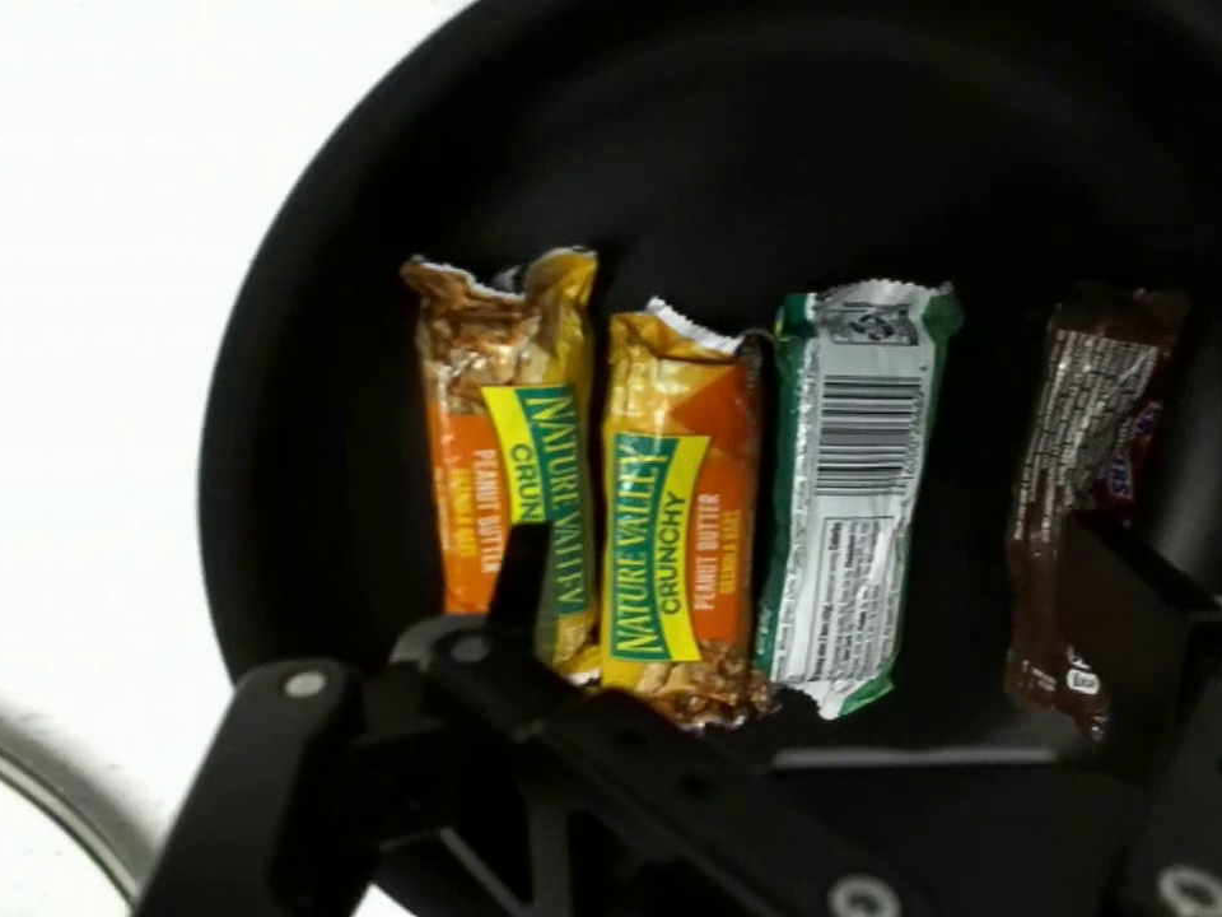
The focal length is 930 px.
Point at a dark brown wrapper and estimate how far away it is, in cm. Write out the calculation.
Location: (1113, 329)
Opposite edges: (1014, 492), (1132, 515)
Span in pixels = sqrt((1132 - 1014)**2 + (515 - 492)**2) = 120 px
Actual span ~ 3.2 cm
Distance from the camera = focal length * actual span / span in pixels = 930 * 3.2 / 120 = 24.8 cm
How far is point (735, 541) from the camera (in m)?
0.239
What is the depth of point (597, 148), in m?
0.233
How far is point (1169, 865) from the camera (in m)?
0.072
